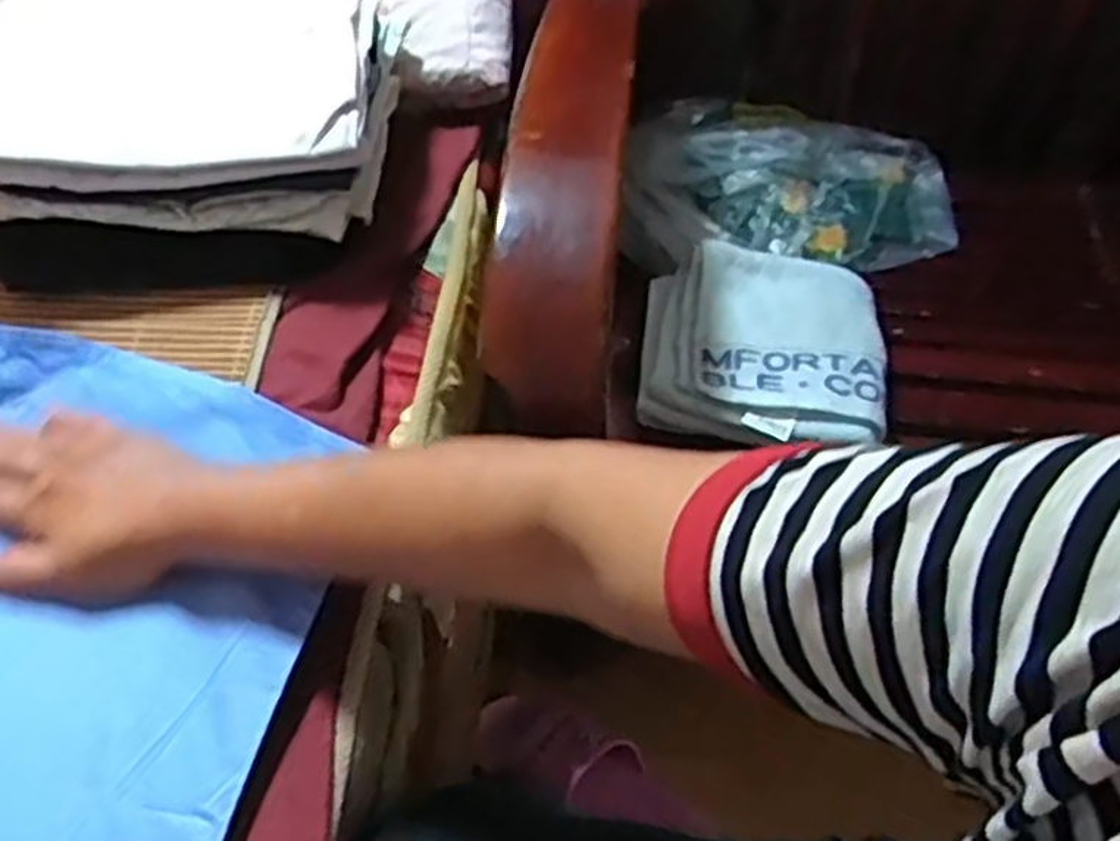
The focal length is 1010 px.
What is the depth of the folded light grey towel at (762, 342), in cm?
79.2
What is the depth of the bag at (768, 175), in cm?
94.0
